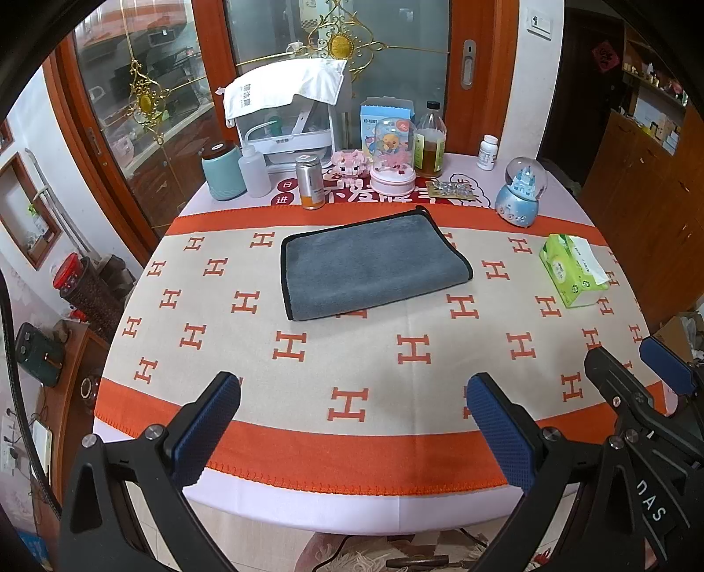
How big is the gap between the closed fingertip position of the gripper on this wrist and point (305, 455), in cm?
23.1

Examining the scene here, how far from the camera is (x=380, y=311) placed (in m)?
0.404

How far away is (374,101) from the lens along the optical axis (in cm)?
52.2

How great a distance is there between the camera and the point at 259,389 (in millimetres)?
342

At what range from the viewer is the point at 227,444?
11.62 inches

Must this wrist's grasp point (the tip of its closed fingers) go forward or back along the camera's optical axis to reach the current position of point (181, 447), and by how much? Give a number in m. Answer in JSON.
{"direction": "back", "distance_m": 0.070}

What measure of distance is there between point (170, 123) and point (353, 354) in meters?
1.021

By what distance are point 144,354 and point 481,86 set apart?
3.429 feet

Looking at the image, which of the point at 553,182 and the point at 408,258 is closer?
the point at 408,258

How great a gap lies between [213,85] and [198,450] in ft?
2.917

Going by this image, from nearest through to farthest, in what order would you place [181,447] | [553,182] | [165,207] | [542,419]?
1. [181,447]
2. [542,419]
3. [553,182]
4. [165,207]

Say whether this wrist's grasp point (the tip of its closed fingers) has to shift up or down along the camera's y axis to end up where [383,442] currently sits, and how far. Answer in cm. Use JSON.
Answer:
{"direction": "down", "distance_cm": 14.1}

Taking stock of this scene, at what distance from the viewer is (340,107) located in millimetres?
564

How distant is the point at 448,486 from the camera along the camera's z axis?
254 mm

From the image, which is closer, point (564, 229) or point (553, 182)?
point (564, 229)

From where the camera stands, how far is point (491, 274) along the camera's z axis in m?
0.434

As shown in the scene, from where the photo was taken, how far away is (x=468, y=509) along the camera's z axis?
0.762 feet

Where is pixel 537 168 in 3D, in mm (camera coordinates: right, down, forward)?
(389, -270, 414)

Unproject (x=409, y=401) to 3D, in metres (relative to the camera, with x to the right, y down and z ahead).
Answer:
(0.075, 0.132, 0.324)

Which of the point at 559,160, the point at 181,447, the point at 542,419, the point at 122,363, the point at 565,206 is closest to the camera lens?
the point at 181,447

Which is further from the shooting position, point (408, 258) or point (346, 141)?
point (346, 141)

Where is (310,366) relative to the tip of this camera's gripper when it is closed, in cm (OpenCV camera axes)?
(-5.4, 5.8, 22.9)

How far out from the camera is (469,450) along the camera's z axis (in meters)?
0.278

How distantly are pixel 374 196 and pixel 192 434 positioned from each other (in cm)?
58.6

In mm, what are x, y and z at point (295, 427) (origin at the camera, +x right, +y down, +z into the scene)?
(-70, 163, 311)

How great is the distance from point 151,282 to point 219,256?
0.178 meters

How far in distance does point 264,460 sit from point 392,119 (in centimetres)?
64.8
